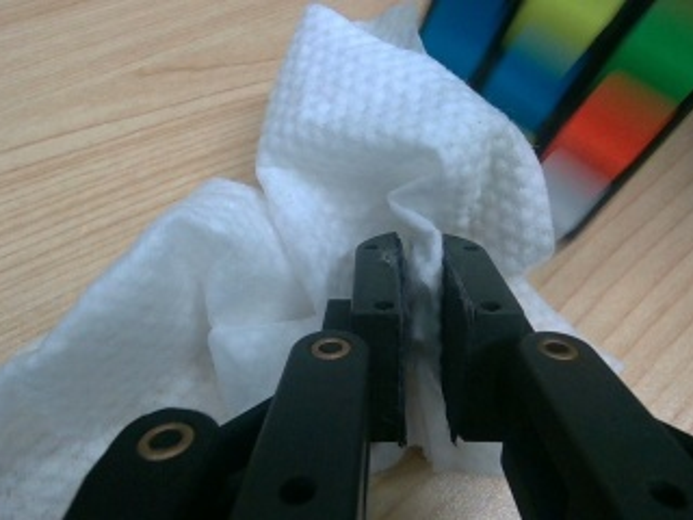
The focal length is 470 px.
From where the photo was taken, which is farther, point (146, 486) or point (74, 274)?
point (74, 274)

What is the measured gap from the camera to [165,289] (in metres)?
0.092

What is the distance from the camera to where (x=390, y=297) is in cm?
7.3

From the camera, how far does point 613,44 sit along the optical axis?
0.103 metres

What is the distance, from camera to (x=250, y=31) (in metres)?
0.157

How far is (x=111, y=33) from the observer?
150mm

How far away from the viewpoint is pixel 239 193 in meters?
0.103

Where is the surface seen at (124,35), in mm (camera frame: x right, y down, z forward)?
(-70, -71, 151)

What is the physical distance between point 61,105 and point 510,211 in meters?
0.125

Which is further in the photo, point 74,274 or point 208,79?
point 208,79

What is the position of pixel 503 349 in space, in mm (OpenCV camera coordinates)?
(24, 13, 69)

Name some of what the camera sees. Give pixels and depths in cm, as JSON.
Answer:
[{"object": "wipe", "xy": [380, 139], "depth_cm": 9.0}, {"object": "cube", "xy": [605, 74], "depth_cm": 10.6}]

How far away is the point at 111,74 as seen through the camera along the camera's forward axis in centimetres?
14.2

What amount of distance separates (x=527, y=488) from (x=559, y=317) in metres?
0.057

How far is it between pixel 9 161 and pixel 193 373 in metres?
0.081

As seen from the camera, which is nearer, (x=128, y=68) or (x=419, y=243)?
(x=419, y=243)

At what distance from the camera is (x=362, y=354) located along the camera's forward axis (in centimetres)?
6.3
